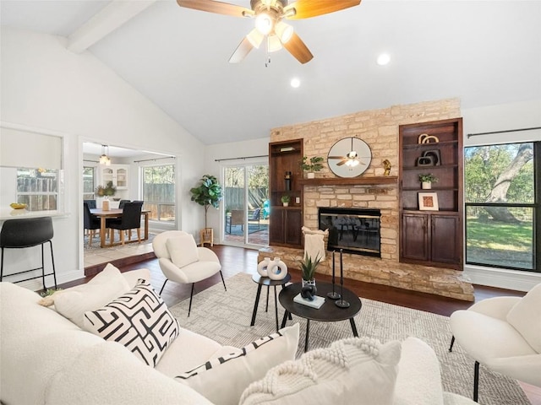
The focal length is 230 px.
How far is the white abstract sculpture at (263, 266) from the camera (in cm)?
243.2
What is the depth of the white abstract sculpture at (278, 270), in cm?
237.1
